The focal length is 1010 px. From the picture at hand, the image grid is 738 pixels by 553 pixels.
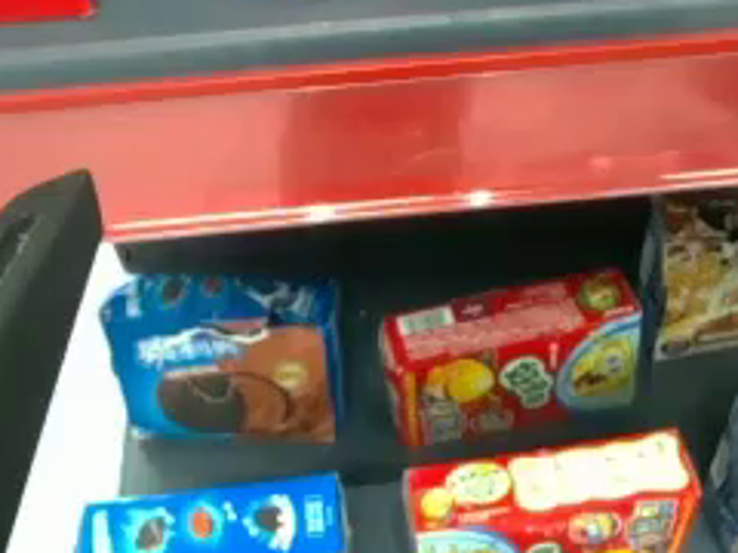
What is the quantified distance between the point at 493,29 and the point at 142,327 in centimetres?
34.1

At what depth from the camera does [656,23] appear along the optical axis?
0.238 m

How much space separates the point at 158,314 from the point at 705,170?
34.5 cm

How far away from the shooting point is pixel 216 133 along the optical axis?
0.831 ft

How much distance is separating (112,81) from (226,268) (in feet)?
1.054

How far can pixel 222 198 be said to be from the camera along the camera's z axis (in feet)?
0.865

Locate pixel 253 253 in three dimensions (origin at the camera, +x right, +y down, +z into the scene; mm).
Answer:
(-65, -14, 579)

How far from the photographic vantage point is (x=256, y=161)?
10.12 inches

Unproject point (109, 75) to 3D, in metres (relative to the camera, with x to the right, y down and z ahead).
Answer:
(-0.064, -0.051, 0.254)

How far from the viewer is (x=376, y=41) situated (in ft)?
0.812

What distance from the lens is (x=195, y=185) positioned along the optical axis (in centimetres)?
26.1

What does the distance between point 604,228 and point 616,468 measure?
0.562ft

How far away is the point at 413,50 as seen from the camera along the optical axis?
247 mm

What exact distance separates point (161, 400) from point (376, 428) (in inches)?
4.76

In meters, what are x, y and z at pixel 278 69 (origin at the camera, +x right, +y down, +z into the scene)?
(-0.022, -0.052, 0.251)

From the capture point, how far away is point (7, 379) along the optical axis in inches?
3.95

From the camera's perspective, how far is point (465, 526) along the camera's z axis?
0.476 meters
